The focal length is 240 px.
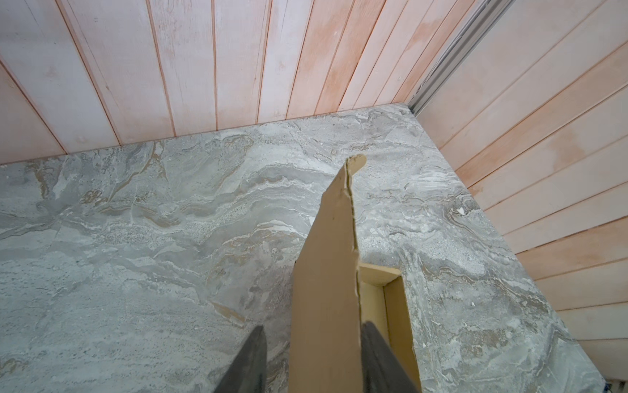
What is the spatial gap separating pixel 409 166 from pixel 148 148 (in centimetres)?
51.8

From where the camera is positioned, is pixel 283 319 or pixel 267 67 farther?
pixel 267 67

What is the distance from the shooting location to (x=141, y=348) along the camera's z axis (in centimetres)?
27.5

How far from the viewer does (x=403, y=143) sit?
602 mm

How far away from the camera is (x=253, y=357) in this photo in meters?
0.07

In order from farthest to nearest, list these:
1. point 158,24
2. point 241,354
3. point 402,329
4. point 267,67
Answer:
point 267,67 → point 402,329 → point 158,24 → point 241,354

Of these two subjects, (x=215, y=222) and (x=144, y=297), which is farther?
(x=215, y=222)

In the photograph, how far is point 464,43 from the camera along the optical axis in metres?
0.57

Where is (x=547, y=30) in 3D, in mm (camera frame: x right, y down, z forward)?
(450, -298, 472)

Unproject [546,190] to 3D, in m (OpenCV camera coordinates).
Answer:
(0.508, -0.012, 0.533)

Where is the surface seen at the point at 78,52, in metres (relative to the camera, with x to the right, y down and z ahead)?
(-0.260, -0.149, 0.270)

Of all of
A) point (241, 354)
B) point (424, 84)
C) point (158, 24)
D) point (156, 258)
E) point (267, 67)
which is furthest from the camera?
point (424, 84)

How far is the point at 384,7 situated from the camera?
1.373 ft

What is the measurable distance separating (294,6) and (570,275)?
0.74 metres

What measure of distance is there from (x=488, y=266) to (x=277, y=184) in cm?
46.5

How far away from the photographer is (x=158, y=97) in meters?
0.35

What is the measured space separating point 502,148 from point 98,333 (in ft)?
2.61

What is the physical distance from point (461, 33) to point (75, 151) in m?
0.78

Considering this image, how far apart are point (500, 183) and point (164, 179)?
0.72 meters

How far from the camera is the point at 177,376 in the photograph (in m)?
0.28

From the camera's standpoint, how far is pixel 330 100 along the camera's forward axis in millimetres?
540

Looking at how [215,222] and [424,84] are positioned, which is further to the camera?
[424,84]

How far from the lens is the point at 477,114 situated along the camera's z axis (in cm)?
60.5
